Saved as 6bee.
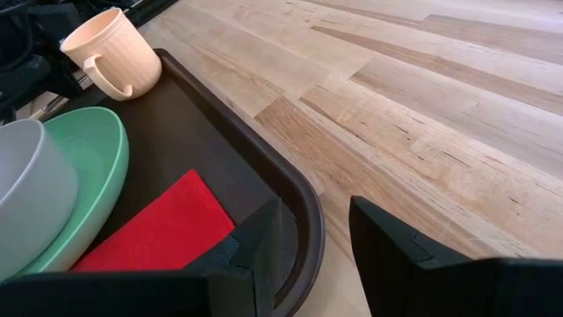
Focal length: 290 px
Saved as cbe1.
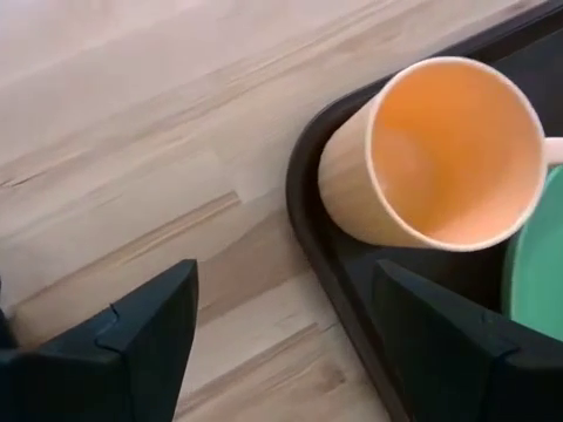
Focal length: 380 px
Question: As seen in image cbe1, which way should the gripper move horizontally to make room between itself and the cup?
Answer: left

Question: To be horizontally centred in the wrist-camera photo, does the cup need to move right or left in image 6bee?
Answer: right

